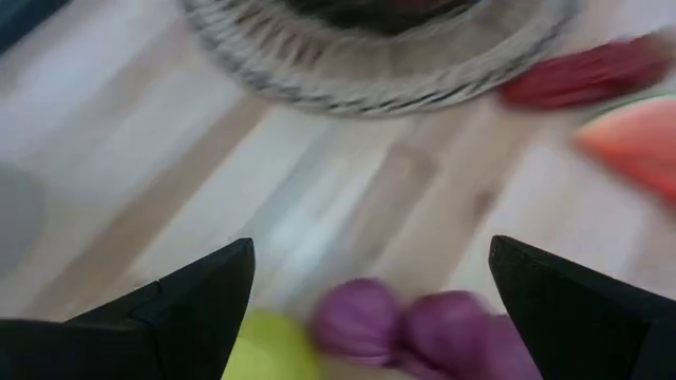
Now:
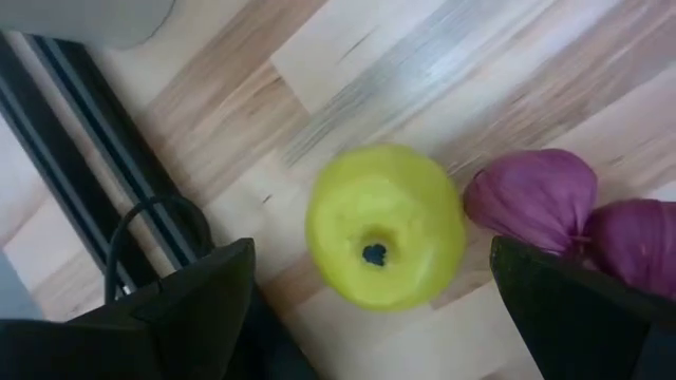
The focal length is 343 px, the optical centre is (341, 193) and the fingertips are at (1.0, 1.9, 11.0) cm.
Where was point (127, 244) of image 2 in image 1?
out of view
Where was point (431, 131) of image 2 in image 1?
[280, 291]
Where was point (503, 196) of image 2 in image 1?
[332, 324]
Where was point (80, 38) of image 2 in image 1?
out of view
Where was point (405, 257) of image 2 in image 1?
out of view
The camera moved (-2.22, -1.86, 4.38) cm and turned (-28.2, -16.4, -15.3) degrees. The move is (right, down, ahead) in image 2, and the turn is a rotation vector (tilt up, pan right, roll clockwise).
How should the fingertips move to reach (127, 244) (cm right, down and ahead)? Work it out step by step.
Match in image 1: out of view, so can't triangulate
Depth ≈ 23.1 cm
Right of the camera ≈ -14.6 cm
Down from the camera ≈ 3.4 cm
Offset = (right, down, depth) − fingertips = (-14.6, 3.4, 23.1) − (1.0, 1.9, 11.0) = (-15.6, 1.5, 12.1) cm
Between the fingers? no
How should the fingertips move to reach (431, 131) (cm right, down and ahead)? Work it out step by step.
Match in image 1: (280, 291)
Lens distortion: small
With the camera's turn undone = (280, 291) rotated by (28.2, 16.4, 15.3) degrees = (380, 113)
Shift in x = 380 − 431 = -51 px
Pixels from centre = 380 − 341 = 39 px
Depth = (focal length × move right − pixels from centre × move ahead) / shift = (343 × (-2.22) − 39 × 4.38) / (-51) = (-761.46 − 170.82) / (-51) = -932.28 / (-51) = 18.3 cm
Right of the camera = (x − centre x) × depth / focal length = (431 − 341) × 18.3 / 343 = 4.8 cm
Down from the camera = (y − centre y) × depth / focal length = (131 − 193) × 18.3 / 343 = -3.3 cm
Offset = (right, down, depth) − fingertips = (4.8, -3.3, 18.3) − (1.0, 1.9, 11.0) = (3.8, -5.2, 7.3) cm
Between the fingers? no
